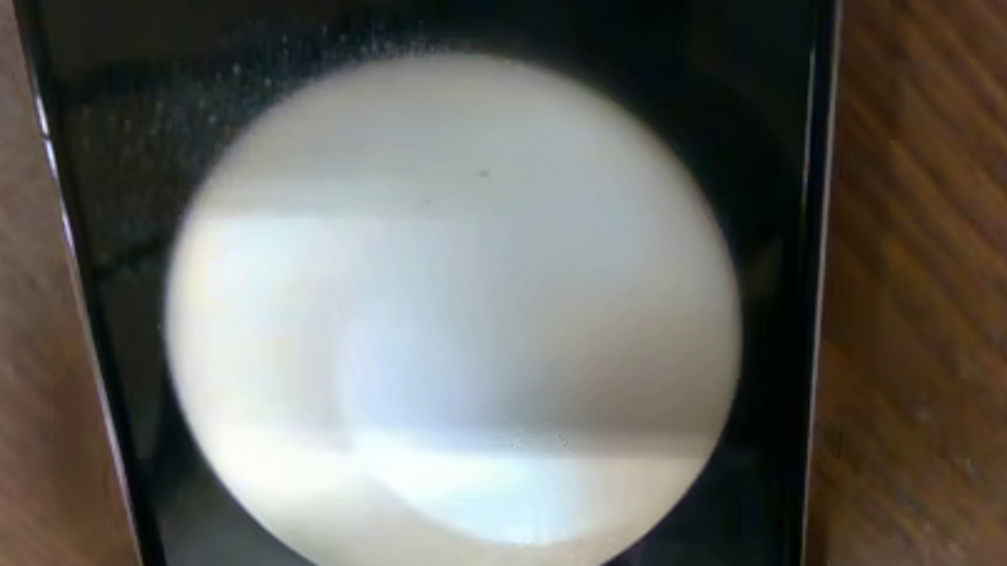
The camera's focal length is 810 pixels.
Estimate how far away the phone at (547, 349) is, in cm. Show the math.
Real size ~ 7.8 cm
Endpoints: (93, 349), (813, 349)
Size in pixels = 813 - 93 = 720 px
Distance = focal length * real size / size in pixels = 810 * 7.8 / 720 = 8.8 cm
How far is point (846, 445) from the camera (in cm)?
9.4
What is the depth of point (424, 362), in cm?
8.2
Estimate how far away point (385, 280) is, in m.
0.080
